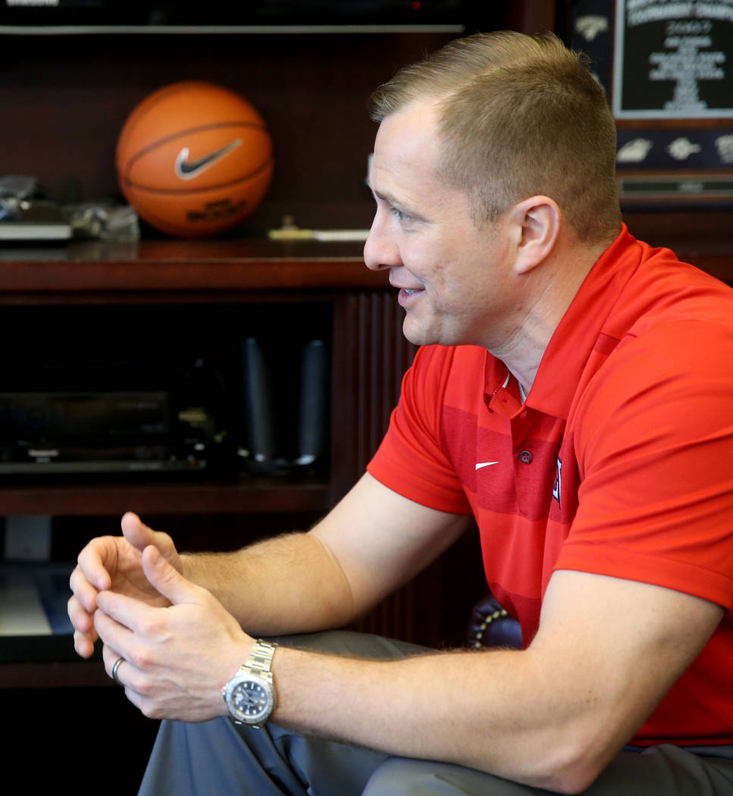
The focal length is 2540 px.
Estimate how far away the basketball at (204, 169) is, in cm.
286.3
